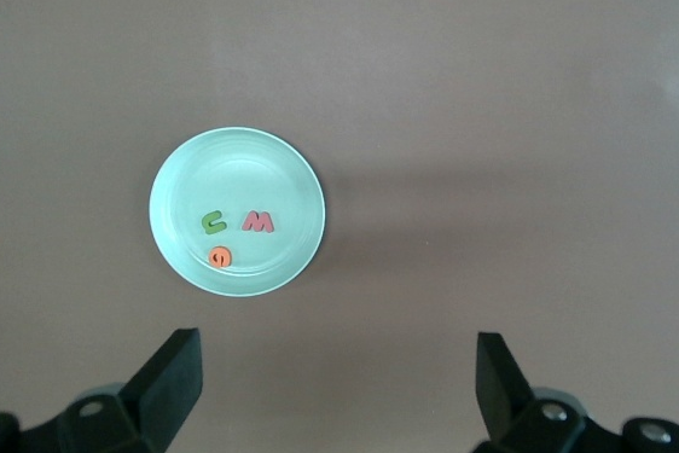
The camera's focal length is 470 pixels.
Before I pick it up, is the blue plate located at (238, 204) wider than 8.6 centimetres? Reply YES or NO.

YES.

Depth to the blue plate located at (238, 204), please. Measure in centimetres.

About 55.3 centimetres.

